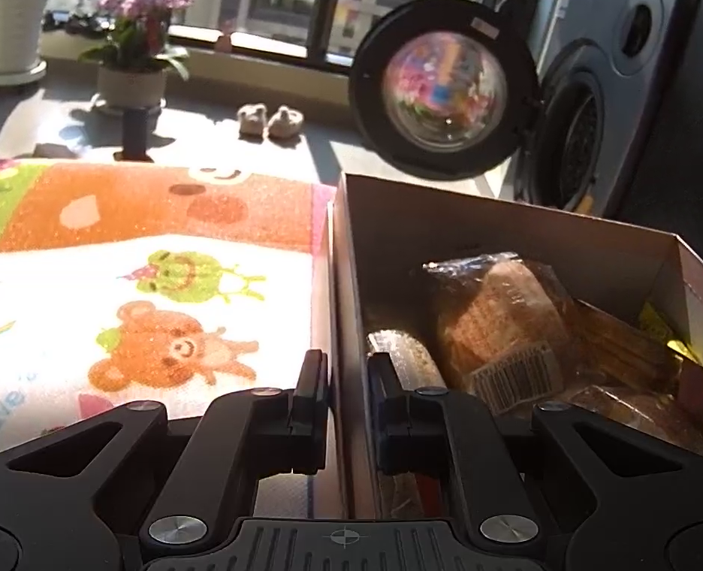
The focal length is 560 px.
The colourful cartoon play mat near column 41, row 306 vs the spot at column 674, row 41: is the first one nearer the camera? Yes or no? Yes.
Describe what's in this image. A black gripper is over the edge of an open box of packaged food next to a cartoon-print mat, with a front-loading machine with its round door open, a potted plant and a window behind.
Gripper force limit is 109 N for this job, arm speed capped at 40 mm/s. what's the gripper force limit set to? The gripper force limit is 109 N.
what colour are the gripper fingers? Black
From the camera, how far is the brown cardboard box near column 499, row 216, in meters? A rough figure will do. 0.26
